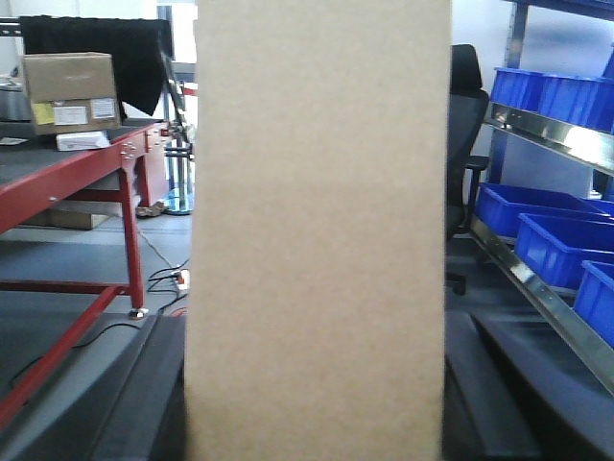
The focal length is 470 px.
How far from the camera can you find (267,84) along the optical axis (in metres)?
0.080

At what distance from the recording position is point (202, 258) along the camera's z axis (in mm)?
80

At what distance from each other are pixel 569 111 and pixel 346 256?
1823mm

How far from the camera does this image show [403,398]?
8.0 cm

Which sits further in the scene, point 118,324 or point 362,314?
point 118,324

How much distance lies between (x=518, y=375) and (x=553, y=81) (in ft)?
6.383

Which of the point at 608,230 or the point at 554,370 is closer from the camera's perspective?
the point at 554,370

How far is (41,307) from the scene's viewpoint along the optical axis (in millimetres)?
2188

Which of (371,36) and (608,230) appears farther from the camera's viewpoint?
(608,230)

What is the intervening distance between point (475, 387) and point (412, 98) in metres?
0.049

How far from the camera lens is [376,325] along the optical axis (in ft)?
0.262

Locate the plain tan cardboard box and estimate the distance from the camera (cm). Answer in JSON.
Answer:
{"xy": [320, 230], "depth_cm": 8.0}

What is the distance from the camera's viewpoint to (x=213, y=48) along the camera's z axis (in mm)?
80

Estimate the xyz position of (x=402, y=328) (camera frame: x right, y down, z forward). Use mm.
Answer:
(16, 19, 80)

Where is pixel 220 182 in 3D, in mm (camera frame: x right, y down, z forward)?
(-14, -5, 80)

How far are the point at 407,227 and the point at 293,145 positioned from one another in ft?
0.078

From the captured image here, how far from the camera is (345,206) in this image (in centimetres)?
8.0

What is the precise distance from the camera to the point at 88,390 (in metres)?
0.076

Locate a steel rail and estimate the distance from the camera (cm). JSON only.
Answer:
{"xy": [523, 279], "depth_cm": 187.3}

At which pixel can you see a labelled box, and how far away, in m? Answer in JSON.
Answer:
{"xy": [70, 91], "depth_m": 1.658}
